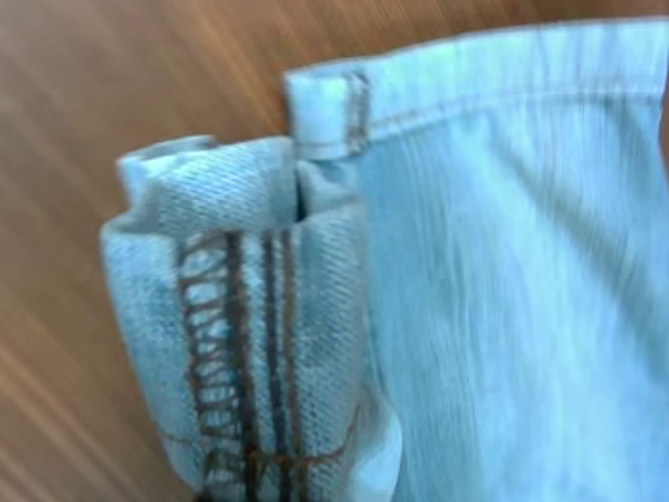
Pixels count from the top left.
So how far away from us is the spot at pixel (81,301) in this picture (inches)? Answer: 9.7 inches
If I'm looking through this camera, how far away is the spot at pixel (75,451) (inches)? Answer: 10.2 inches
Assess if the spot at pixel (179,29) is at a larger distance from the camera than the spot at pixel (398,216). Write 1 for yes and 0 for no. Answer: 0
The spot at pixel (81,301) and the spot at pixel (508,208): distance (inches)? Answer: 7.9 inches
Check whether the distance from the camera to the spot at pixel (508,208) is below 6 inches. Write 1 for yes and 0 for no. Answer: 0
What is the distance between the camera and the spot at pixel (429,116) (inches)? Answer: 11.3 inches
